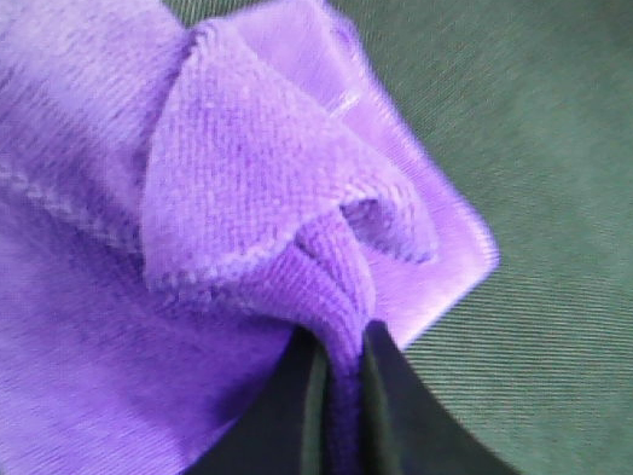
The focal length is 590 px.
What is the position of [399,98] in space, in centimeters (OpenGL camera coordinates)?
(3.4, 5.8, -24.5)

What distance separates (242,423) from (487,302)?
18.6 cm

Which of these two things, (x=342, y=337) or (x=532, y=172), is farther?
(x=532, y=172)

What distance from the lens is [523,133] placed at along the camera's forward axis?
0.883 feet

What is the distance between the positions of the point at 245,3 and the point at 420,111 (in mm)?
83

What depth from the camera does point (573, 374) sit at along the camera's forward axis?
26.4cm

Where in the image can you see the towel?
[256, 222]

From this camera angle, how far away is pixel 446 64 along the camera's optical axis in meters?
0.26

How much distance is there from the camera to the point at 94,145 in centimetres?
15.3

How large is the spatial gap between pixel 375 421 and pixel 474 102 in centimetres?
20.5

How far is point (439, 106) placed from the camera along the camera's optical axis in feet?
0.83

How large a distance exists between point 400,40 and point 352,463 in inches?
7.83

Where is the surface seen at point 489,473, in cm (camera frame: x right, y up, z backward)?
(2.0, -2.7, -6.9)

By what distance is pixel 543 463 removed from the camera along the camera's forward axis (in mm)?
251

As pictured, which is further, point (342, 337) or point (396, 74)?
point (396, 74)

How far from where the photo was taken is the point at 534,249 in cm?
26.3

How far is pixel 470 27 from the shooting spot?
265 mm

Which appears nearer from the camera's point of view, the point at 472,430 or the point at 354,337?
the point at 354,337
